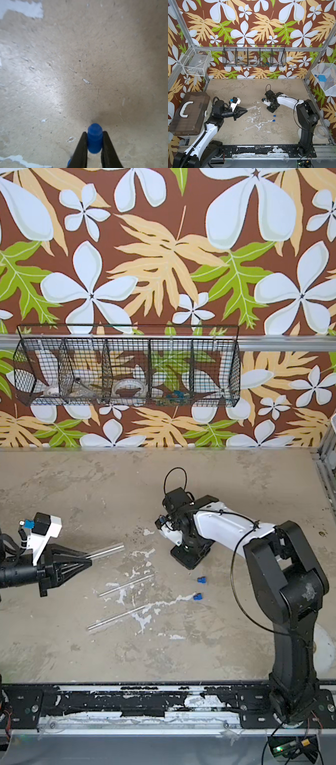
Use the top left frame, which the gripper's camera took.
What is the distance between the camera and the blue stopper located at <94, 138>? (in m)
0.08 m.
